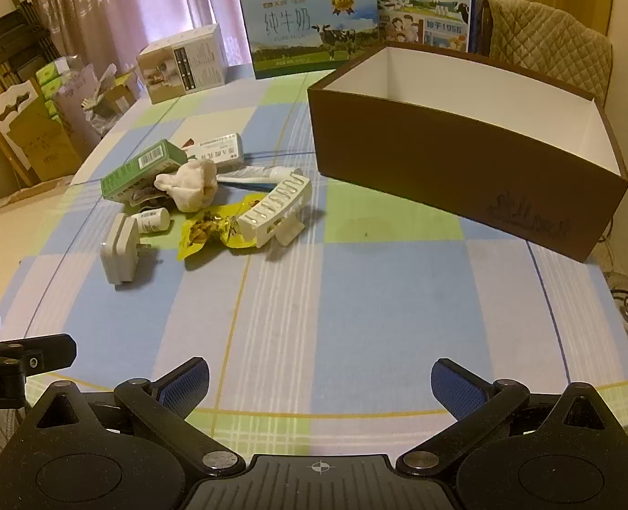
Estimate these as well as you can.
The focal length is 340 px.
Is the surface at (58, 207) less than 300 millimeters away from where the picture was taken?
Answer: no
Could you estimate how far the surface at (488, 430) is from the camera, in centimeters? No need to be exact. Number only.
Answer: 6
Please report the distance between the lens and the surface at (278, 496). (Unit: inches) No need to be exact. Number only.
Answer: 2
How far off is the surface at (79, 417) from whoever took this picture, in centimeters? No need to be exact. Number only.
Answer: 6
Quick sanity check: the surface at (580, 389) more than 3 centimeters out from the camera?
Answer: yes
